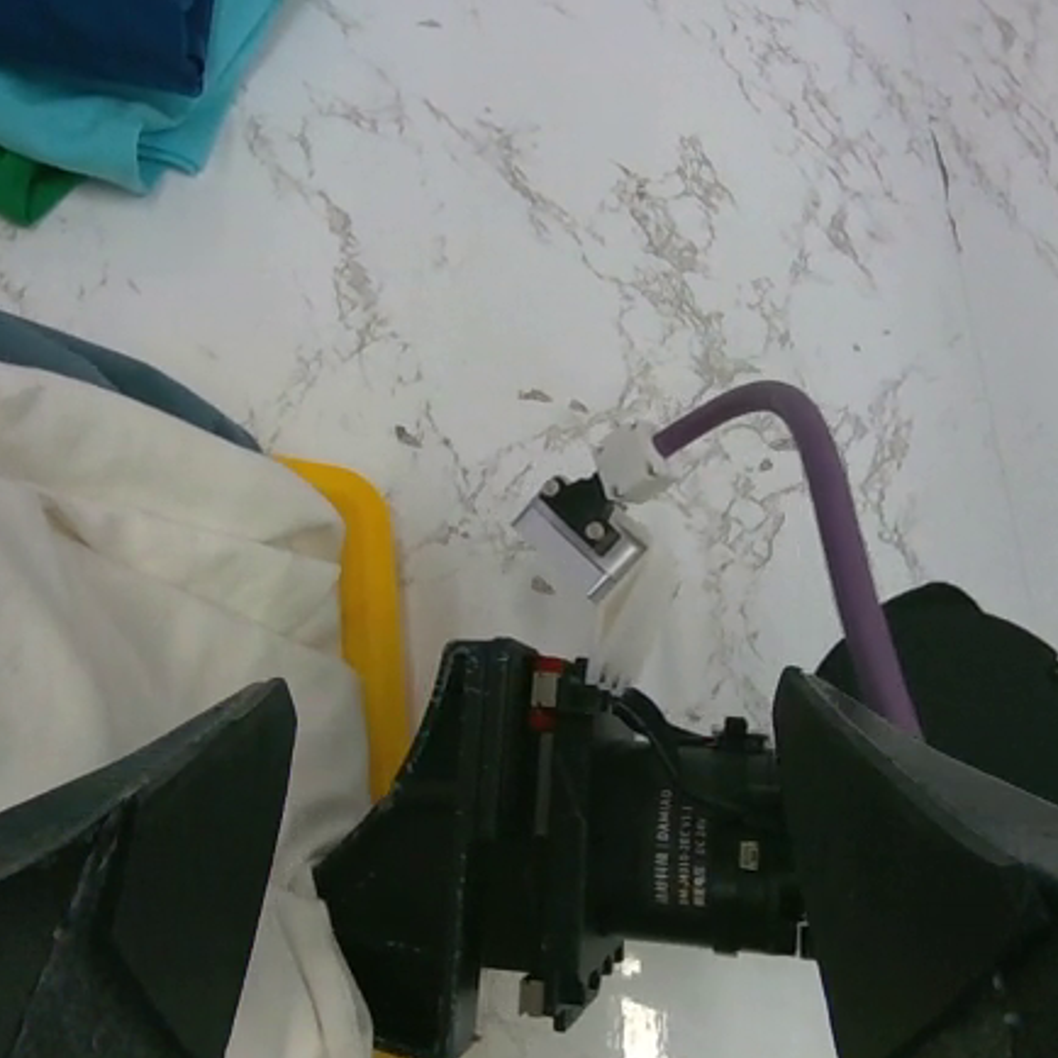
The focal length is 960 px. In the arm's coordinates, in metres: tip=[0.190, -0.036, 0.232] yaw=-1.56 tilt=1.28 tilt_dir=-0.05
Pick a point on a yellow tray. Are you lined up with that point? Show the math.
Yellow tray: at (371, 603)
Spot straight below the gripper: (407, 864)
Offset right in the picture ≈ -0.020 m
Offset up in the picture ≈ 0.092 m
Picture right, in the arm's axes = (cos(yaw), sin(yaw)) = (cos(-1.56), sin(-1.56)) = (0.011, -1.000)
Picture up, in the arm's axes = (-sin(yaw), cos(yaw)) = (1.000, 0.011)
Move = offset right × picture right + offset up × picture up = -0.020 × (0.011, -1.000) + 0.092 × (1.000, 0.011) = (0.092, 0.021) m
Goal = tip + move = (0.190, -0.036) + (0.092, 0.021) = (0.282, -0.015) m
Distance to move = √(0.092² + 0.021²) = 0.094 m
Lined up (within 0.02 m)? 0.094 ≥ 0.02, so no
